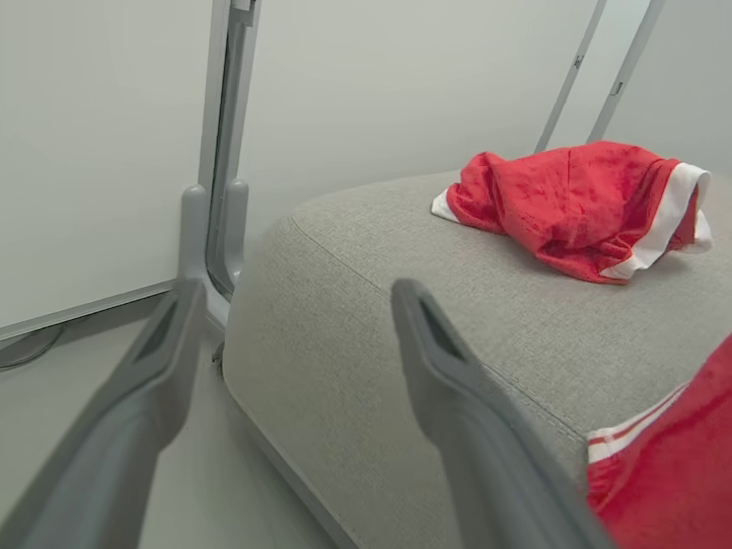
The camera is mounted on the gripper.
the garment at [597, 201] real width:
11 cm.
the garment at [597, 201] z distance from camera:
39 cm.
